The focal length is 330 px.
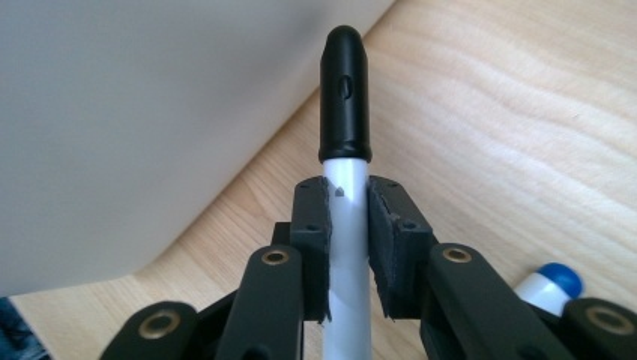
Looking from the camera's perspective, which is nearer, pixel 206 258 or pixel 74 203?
pixel 74 203

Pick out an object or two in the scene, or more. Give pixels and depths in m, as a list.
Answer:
- black cap (344, 93): 0.098 m
- blue-capped marker (552, 284): 0.097 m

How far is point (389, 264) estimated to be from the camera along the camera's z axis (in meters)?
0.08

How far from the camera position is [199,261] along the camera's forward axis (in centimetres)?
15.3

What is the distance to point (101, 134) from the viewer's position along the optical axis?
7.8cm

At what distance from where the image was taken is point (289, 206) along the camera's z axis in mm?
150

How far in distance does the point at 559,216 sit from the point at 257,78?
0.13m

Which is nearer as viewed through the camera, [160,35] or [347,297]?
[160,35]

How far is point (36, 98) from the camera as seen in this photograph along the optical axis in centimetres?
6.2

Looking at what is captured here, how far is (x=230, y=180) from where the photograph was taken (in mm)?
145

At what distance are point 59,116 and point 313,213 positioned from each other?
0.06 meters

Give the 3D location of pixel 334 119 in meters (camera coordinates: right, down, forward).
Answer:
(0.005, -0.019, 0.099)

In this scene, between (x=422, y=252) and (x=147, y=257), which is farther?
(x=147, y=257)

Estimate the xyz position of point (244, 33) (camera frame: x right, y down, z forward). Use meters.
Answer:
(-0.020, -0.041, 0.090)

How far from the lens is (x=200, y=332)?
60 millimetres

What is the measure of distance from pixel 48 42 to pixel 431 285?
0.09 metres

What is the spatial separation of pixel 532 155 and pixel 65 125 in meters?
0.16

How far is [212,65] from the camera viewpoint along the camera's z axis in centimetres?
9.0
